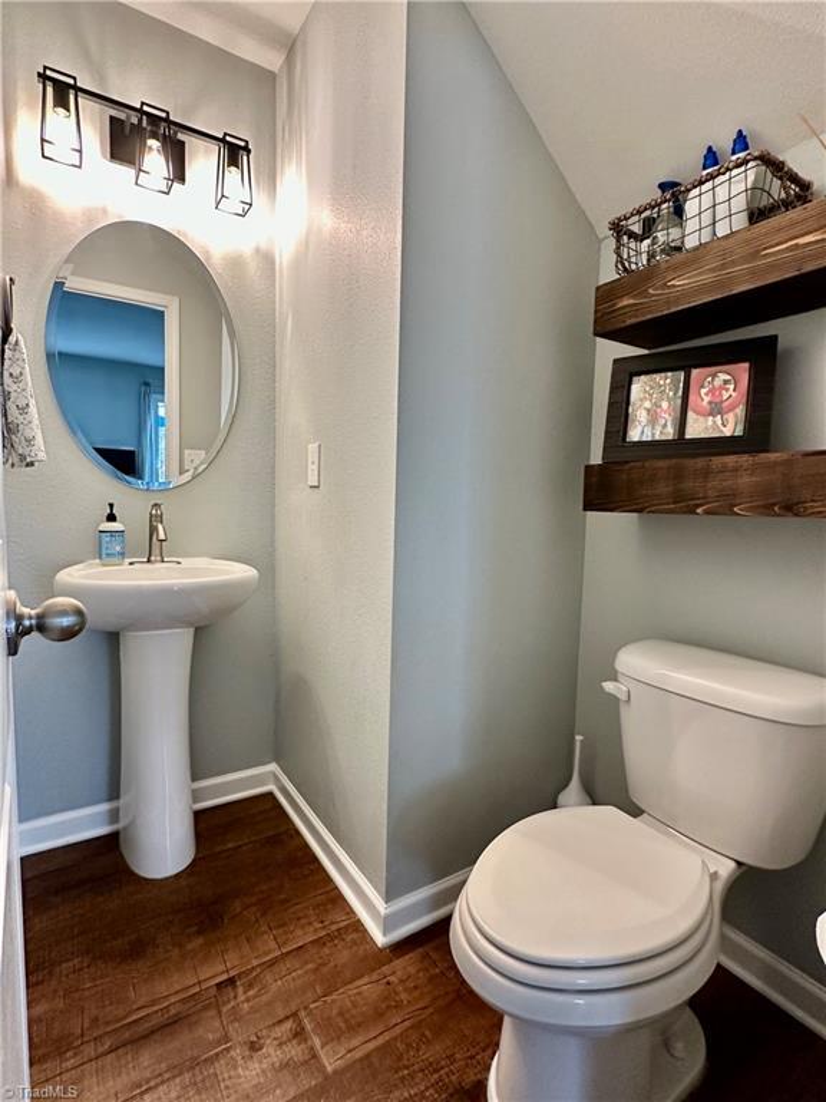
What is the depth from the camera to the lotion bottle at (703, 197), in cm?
117.1
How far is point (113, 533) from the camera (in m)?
1.672
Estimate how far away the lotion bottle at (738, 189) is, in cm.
111.4
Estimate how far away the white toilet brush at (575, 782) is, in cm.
162.3
